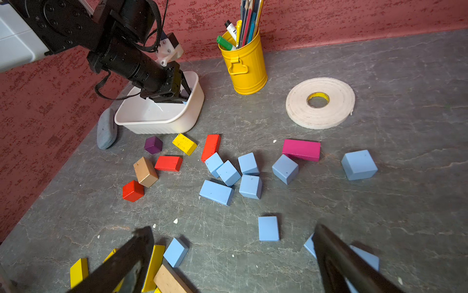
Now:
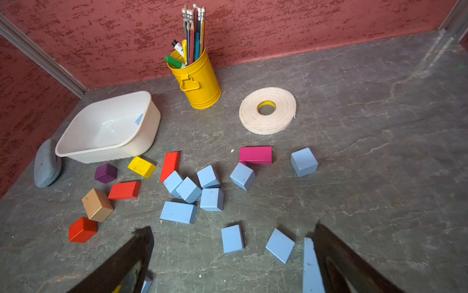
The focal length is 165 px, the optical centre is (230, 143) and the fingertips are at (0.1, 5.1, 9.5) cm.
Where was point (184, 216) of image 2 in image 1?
[222, 197]
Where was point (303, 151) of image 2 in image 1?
[360, 153]
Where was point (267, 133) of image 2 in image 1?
[316, 127]
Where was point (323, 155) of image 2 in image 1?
[382, 161]
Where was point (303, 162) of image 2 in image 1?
[359, 165]
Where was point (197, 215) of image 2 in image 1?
[234, 199]
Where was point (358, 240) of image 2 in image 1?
[417, 263]
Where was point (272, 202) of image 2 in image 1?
[314, 201]
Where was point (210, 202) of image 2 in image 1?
[250, 189]
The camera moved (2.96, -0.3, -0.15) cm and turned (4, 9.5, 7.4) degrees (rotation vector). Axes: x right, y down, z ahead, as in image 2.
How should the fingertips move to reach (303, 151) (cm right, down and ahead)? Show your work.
Same point in image 1: (360, 153)
Lens distortion: small
Without the rotation = (360, 153) rotated by (-4, -9.5, -7.4) degrees = (322, 149)
Disparity in x = 322 - 303 = 19 px
Pixels from centre = 322 - 230 = 92 px
Depth = (focal length × move right - pixels from centre × move ahead) / disparity = (165 × 2.96 - 92 × (-0.15)) / 19 = (488.4 - (-13.8)) / 19 = 502.2 / 19 = 26.4 cm
Right of the camera ≈ 11.7 cm
Down from the camera ≈ 1.1 cm
From the fingertips = (right, down, depth) - fingertips = (11.7, 1.1, 26.4) - (0.1, 5.1, 9.5) = (11.6, -4.0, 16.9) cm
Between the fingers? no
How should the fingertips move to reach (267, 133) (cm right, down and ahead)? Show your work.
Same point in image 1: (316, 127)
Lens distortion: small
Without the rotation = (316, 127) rotated by (-4, -9.5, -7.4) degrees = (282, 131)
Disparity in x = 282 - 267 = 15 px
Pixels from centre = 282 - 230 = 52 px
Depth = (focal length × move right - pixels from centre × move ahead) / disparity = (165 × 2.96 - 52 × (-0.15)) / 15 = (488.4 - (-7.8)) / 15 = 496.2 / 15 = 33.1 cm
Right of the camera = (x - centre x) × depth / focal length = (267 - 230) × 33.1 / 165 = 7.4 cm
Down from the camera = (y - centre y) × depth / focal length = (133 - 143) × 33.1 / 165 = -2.0 cm
From the fingertips = (right, down, depth) - fingertips = (7.4, -2.0, 33.1) - (0.1, 5.1, 9.5) = (7.3, -7.1, 23.6) cm
Between the fingers? no
